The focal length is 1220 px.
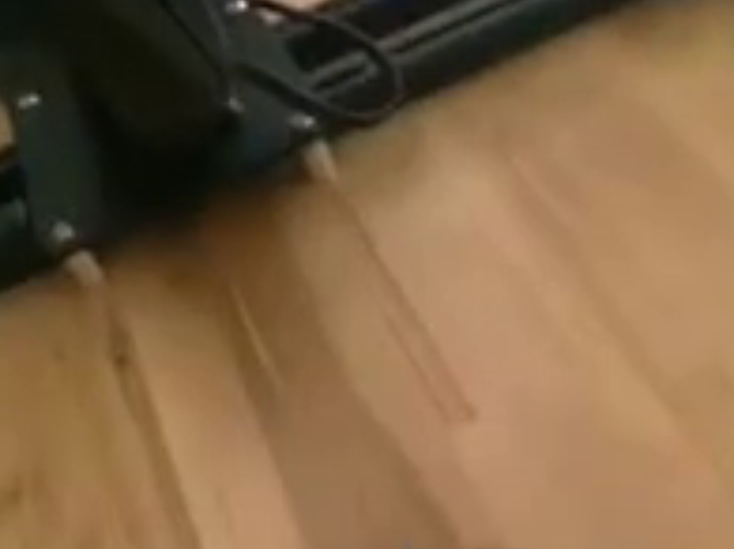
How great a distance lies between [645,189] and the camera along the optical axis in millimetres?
452

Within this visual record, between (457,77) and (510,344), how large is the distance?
0.516 ft

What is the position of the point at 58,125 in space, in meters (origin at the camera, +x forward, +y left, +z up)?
(0.536, 0.134, 0.064)

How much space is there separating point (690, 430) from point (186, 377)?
18.2 cm

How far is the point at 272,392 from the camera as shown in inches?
16.93

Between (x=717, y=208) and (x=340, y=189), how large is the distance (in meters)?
0.150

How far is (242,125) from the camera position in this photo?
1.678 feet

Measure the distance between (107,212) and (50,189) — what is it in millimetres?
25

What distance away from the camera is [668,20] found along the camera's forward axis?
52.0cm

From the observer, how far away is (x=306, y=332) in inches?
17.60

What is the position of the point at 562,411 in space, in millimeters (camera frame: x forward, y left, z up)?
(390, -63, -45)

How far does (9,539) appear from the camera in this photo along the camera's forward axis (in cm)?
41.5

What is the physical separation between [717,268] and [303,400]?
149mm

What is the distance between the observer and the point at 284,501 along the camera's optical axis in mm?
394

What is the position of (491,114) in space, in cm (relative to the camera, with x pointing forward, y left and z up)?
(50.8, -5.1, 6.5)

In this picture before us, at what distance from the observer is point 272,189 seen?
0.513 meters

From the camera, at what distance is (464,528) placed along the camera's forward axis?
0.368 metres

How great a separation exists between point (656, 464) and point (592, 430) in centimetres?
2.4
